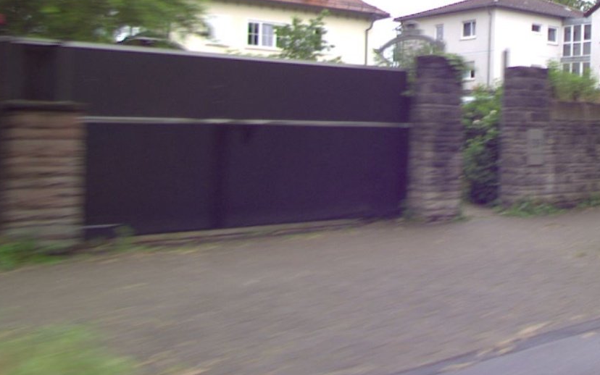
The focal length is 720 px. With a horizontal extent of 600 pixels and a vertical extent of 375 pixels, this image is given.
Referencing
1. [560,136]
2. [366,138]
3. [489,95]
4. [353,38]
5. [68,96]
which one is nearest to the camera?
[68,96]

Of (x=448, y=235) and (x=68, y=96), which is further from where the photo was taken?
(x=448, y=235)

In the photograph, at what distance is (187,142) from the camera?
8625 millimetres

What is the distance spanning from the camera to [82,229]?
821 centimetres

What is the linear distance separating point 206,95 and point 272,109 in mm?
831

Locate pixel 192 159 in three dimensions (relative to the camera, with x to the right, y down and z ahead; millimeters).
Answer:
(-1192, -323, 8659)

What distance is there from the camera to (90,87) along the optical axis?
317 inches

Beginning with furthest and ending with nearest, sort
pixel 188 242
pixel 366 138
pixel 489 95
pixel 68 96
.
1. pixel 489 95
2. pixel 366 138
3. pixel 188 242
4. pixel 68 96

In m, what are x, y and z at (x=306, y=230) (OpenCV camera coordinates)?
(0.11, 0.51, 9.13)

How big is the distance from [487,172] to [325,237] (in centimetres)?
426

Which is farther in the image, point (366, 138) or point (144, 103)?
point (366, 138)

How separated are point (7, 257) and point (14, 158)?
88 centimetres

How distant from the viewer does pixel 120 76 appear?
27.0 feet

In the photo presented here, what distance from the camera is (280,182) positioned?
9188mm

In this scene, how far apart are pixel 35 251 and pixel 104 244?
622 mm

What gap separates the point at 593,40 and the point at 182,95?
4335cm

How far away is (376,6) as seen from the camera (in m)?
43.4

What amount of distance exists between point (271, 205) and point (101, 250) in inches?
79.3

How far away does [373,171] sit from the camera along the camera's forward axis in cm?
985

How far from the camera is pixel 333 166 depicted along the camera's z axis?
9.53 m

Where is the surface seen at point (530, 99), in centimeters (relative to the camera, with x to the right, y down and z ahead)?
(350, -127, 1056)

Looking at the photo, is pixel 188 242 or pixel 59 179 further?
pixel 188 242

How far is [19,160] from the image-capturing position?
24.1 feet
